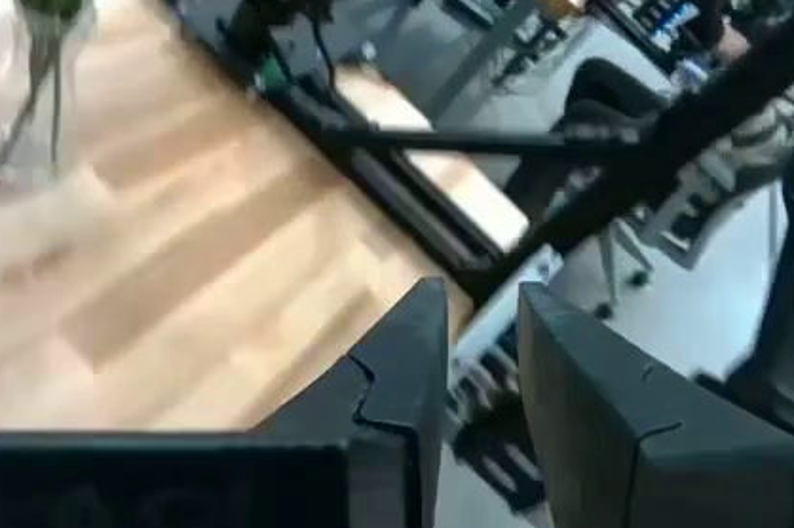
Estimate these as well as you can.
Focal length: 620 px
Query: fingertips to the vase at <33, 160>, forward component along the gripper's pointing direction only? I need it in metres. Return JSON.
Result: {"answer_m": 0.328}
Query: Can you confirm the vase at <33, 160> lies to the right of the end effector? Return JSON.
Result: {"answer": false}
